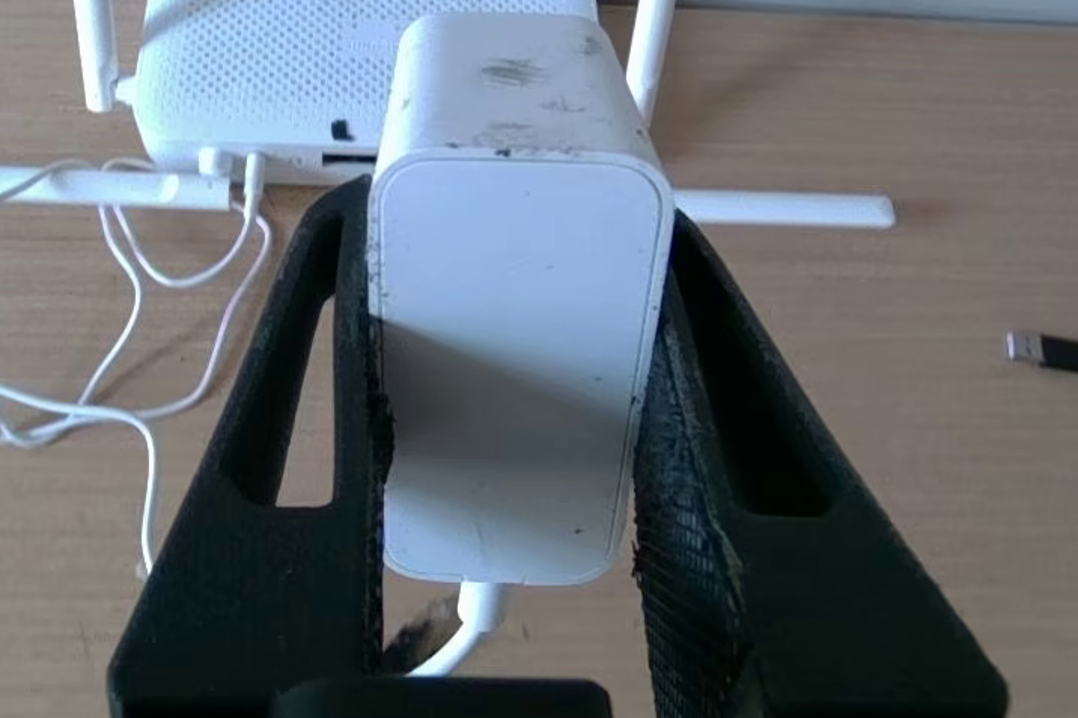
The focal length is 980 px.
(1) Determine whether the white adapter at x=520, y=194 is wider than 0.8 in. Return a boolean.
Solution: true
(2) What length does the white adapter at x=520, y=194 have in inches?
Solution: 2.9 in
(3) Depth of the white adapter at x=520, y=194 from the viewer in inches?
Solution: 3.9 in
